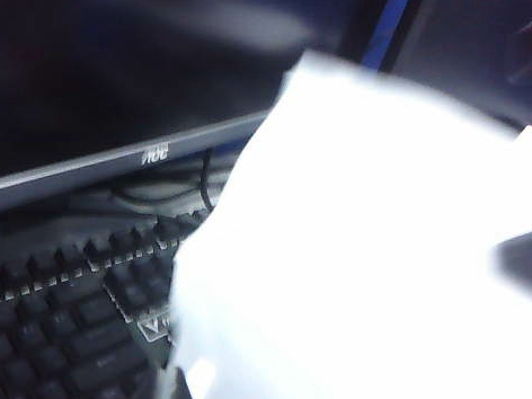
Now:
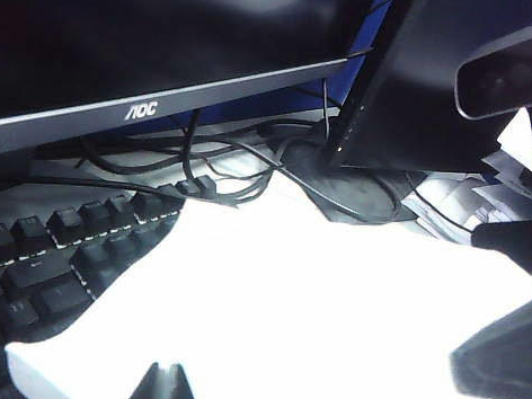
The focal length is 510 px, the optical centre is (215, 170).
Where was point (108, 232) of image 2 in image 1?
[134, 256]
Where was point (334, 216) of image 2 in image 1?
hidden
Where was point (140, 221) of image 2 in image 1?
[161, 246]
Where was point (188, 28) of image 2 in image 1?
[191, 87]
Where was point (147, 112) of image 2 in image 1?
[159, 157]
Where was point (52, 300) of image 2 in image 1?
[87, 313]
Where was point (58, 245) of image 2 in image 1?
[92, 268]
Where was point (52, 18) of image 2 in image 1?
[80, 94]
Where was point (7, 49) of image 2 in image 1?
[48, 120]
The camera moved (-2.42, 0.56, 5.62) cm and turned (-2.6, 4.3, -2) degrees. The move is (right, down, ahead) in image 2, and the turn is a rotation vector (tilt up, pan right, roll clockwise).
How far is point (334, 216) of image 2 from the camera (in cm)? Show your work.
Same point in image 1: hidden, so can't triangulate
Depth by eye ≈ 51.9 cm
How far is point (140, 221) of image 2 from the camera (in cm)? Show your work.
Same point in image 1: (161, 246)
Lens distortion: small
With the camera's turn undone = (161, 246) rotated by (2.6, -4.3, 2) degrees = (120, 221)
Parallax in x = 120 - 140 = -20 px
Pixels from centre = 120 - 215 = -95 px
Depth = (focal length × move right - pixels from centre × move ahead) / parallax = (510 × (-2.42) - (-95) × 5.62) / (-20) = (-1234.2 - (-533.9)) / (-20) = -700.3 / (-20) = 35.0 cm
